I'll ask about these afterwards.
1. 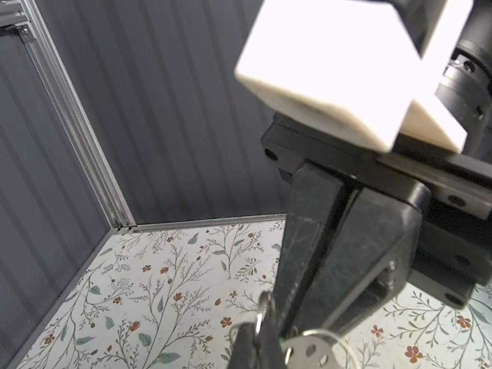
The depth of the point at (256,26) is 0.072 m.
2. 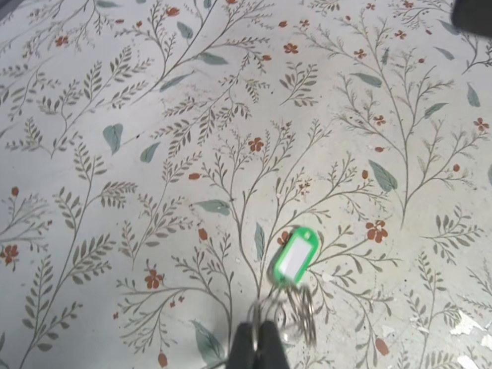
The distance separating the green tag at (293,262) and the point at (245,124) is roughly 0.131 m.
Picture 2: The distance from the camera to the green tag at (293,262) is 0.263 m.
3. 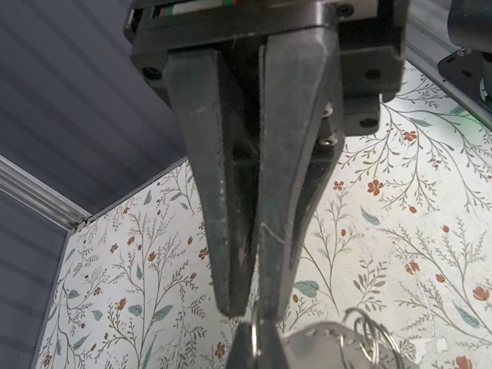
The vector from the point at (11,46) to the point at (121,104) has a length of 0.184 m.
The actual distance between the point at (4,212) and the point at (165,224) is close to 0.337 m.
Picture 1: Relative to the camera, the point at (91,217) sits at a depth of 0.768 m.
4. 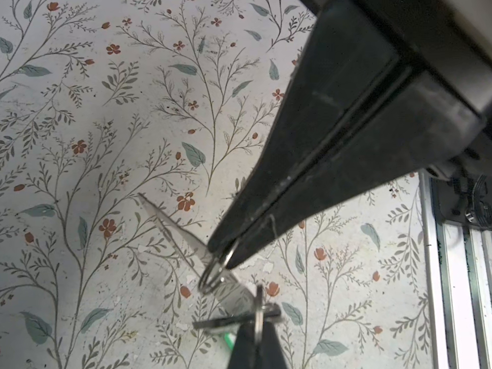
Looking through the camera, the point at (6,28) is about 0.401 m away.
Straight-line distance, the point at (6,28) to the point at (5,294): 0.296 m.
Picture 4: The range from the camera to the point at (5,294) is 0.302 m.
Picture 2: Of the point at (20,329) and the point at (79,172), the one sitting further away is the point at (79,172).
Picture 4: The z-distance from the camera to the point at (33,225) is 0.324 m.
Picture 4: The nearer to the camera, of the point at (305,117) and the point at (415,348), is the point at (305,117).
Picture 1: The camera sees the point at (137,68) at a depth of 0.633 m.
